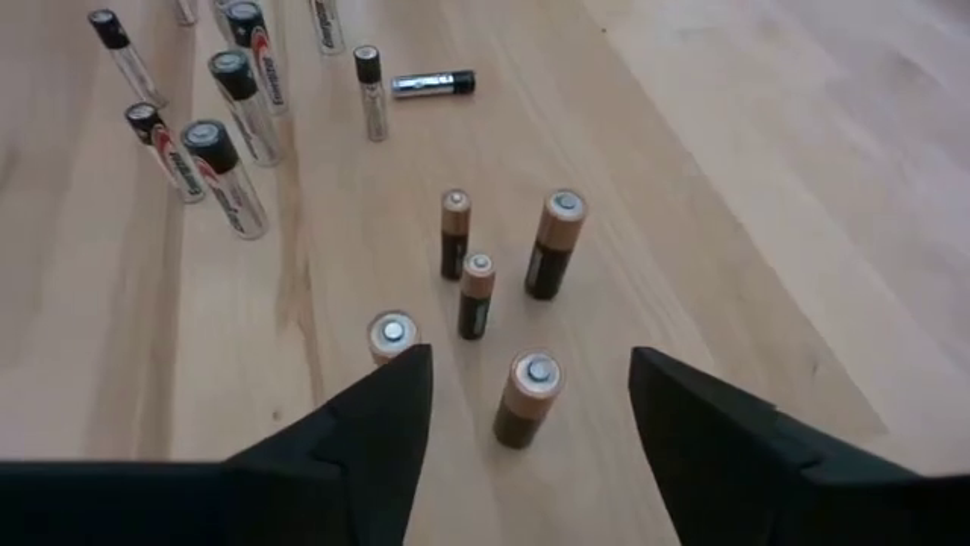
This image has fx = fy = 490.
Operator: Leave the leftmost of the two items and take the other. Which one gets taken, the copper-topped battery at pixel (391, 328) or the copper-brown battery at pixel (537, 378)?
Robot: the copper-brown battery
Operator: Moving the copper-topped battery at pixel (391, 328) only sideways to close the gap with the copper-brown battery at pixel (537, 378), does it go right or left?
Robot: right
